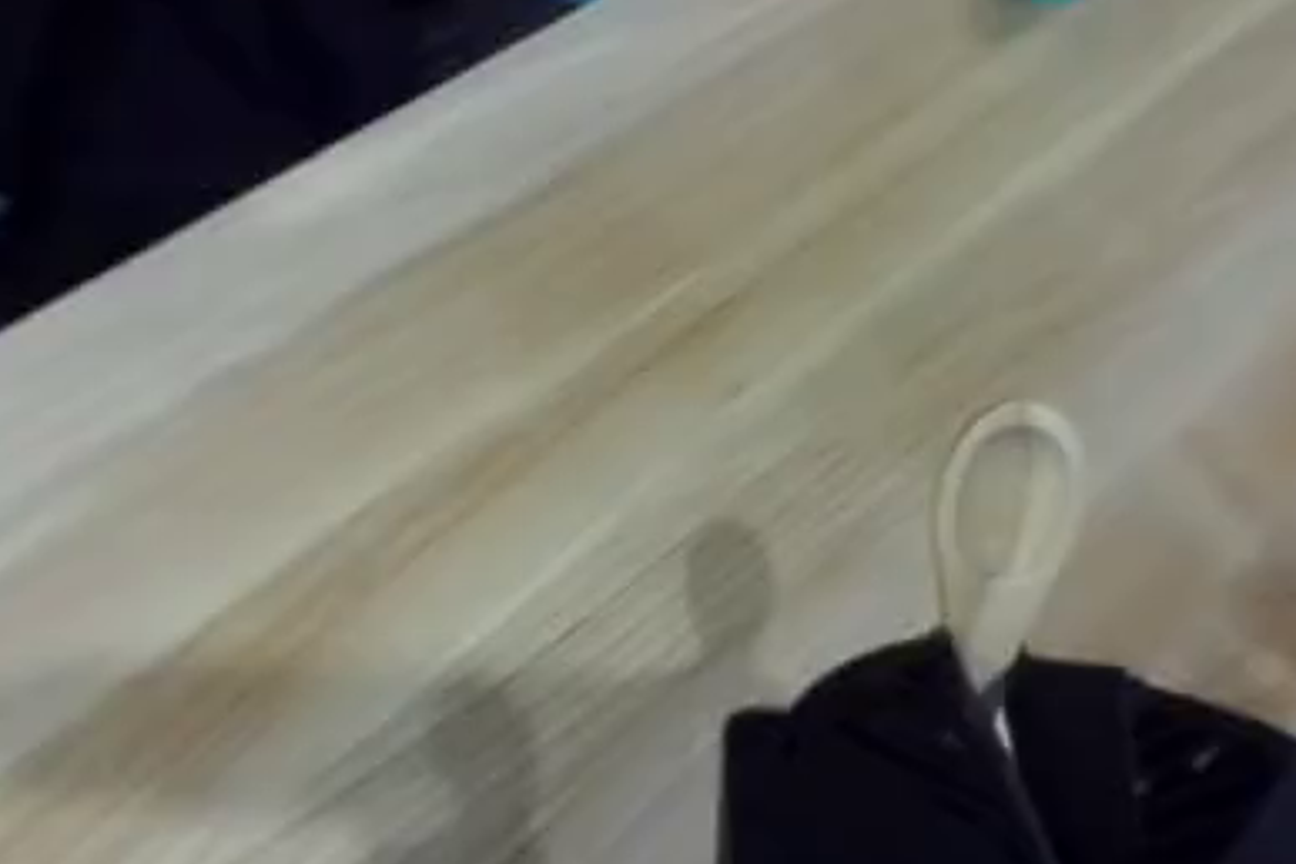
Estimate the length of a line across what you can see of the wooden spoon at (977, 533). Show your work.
Real size ≈ 2.2 cm
Edge pixels: (933, 513), (1058, 570)
Size in the image = √((1058 − 933)² + (570 − 513)²) = 137 px
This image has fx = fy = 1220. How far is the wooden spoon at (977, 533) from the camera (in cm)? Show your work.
Distance from the camera = focal length × real size / size in the image = 1220 × 2.2 / 137 = 19.6 cm
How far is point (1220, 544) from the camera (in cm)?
39.5
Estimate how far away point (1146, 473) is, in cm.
39.4
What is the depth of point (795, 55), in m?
0.394
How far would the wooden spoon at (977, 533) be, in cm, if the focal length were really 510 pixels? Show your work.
Distance from the camera = focal length × real size / size in the image = 510 × 2.2 / 137 = 8.2 cm
